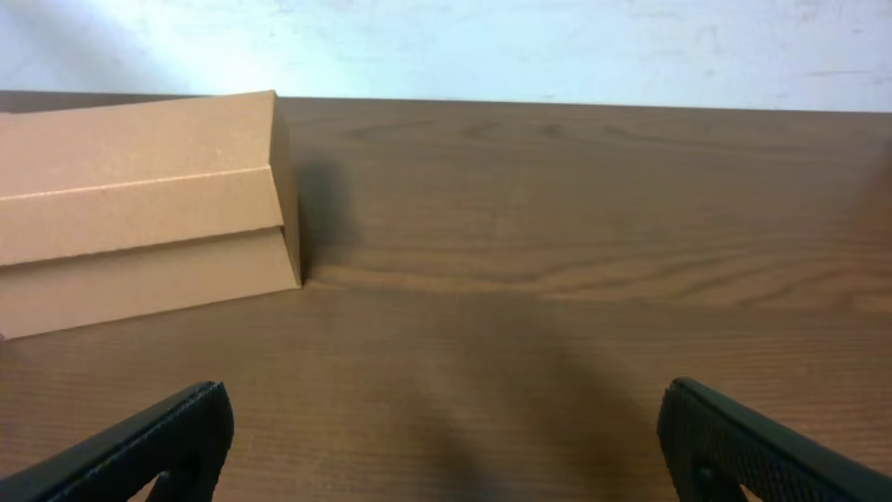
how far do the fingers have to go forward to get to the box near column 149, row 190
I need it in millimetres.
Estimated 171 mm.
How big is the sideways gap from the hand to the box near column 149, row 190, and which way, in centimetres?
Maybe 16.6 cm left.
